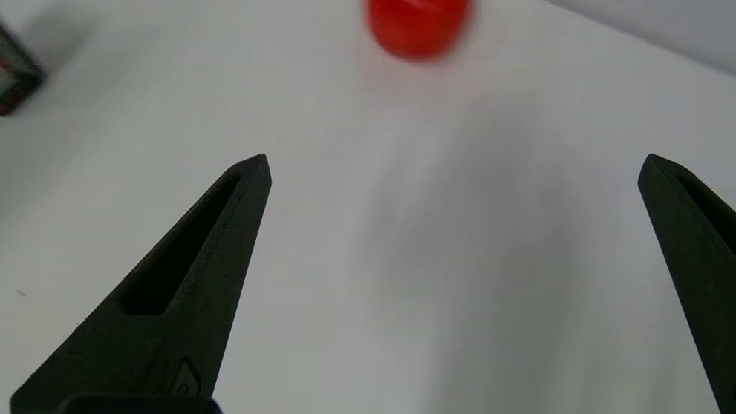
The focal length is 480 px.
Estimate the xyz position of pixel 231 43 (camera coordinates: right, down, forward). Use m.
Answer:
(-0.103, -0.124, 0.369)

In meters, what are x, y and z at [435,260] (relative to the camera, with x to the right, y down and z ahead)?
(0.042, 0.033, 0.294)

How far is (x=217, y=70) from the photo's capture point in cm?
35.5

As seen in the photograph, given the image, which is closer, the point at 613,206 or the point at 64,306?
the point at 64,306

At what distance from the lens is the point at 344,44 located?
1.236 feet

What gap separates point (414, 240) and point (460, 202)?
42 millimetres

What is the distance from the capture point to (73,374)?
0.07m

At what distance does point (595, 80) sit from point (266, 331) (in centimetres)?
31.6

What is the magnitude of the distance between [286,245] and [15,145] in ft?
0.59

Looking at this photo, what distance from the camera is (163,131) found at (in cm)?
32.6

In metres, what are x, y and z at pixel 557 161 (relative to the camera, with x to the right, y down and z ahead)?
(0.138, -0.033, 0.337)

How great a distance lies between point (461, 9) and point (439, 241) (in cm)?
15.8

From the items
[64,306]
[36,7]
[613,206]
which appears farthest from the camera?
[36,7]

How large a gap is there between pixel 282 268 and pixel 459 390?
12.0cm

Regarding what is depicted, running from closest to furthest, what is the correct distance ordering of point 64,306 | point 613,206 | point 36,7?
point 64,306 < point 613,206 < point 36,7

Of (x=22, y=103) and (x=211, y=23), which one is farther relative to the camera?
(x=211, y=23)

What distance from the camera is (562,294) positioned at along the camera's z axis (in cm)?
28.8

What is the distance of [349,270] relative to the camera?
0.29 metres

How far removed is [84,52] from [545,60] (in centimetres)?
35.0

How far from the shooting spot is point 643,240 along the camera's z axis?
31.0 cm

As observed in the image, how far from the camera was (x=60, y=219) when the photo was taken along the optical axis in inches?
11.46

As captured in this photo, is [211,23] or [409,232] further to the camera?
[211,23]

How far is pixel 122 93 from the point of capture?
13.34 inches
